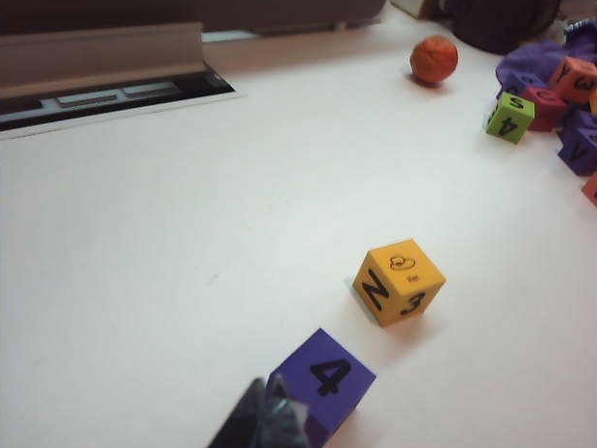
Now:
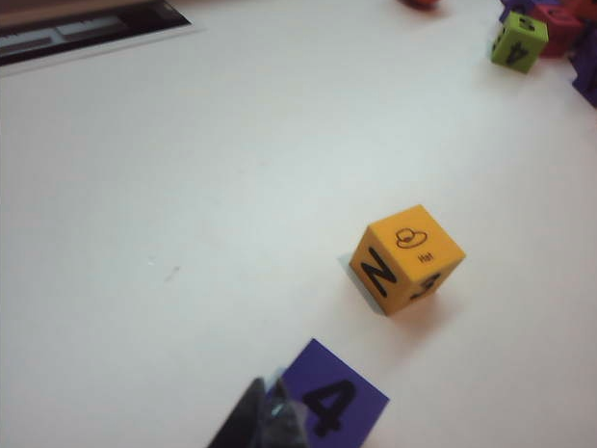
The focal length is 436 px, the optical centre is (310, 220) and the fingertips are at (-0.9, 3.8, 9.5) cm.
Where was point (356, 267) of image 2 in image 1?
[358, 287]
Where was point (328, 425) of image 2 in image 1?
[328, 389]
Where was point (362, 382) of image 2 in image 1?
[356, 362]
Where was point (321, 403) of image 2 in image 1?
[324, 373]
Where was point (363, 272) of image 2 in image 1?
[363, 290]
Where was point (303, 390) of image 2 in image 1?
[310, 363]
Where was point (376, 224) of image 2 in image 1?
[374, 251]
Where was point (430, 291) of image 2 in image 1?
[419, 310]
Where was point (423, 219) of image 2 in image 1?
[413, 249]
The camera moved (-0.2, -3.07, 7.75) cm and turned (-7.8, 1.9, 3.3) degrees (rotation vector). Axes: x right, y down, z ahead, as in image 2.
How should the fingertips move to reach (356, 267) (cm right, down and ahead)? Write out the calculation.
In image 1: (358, 287)
Lens distortion: small
With the camera's turn undone = (358, 287) rotated by (7.8, -1.9, -3.3) degrees = (345, 225)
Parallax in y = 225 - 267 = -42 px
Pixels from centre = 225 - 220 = 5 px
Depth = (focal length × move down - pixels from centre × move ahead) / parallax = (436 × (-3.07) - 5 × 7.75) / (-42) = (-1338.52 - 38.75) / (-42) = -1377.27 / (-42) = 32.8 cm
Right of the camera = (x - centre x) × depth / focal length = (356 - 310) × 32.8 / 436 = 3.5 cm
Down from the camera = (y - centre y) × depth / focal length = (267 - 220) × 32.8 / 436 = 3.5 cm
Offset = (right, down, depth) - fingertips = (3.5, 3.5, 32.8) - (-0.9, 3.8, 9.5) = (4.4, -0.3, 23.3) cm
Between the fingers? no
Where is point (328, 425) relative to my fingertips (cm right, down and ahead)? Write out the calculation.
In image 1: (328, 389)
Lens distortion: small
With the camera's turn undone = (328, 389) rotated by (7.8, -1.9, -3.3) degrees = (321, 323)
Parallax in y = 323 - 425 = -102 px
Pixels from centre = 323 - 220 = 103 px
Depth = (focal length × move down - pixels from centre × move ahead) / parallax = (436 × (-3.07) - 103 × 7.75) / (-102) = (-1338.52 - 798.25) / (-102) = -2136.77 / (-102) = 20.9 cm
Right of the camera = (x - centre x) × depth / focal length = (328 - 310) × 20.9 / 436 = 0.9 cm
Down from the camera = (y - centre y) × depth / focal length = (425 - 220) × 20.9 / 436 = 9.8 cm
Offset = (right, down, depth) - fingertips = (0.9, 9.8, 20.9) - (-0.9, 3.8, 9.5) = (1.8, 6.0, 11.4) cm
Between the fingers? no
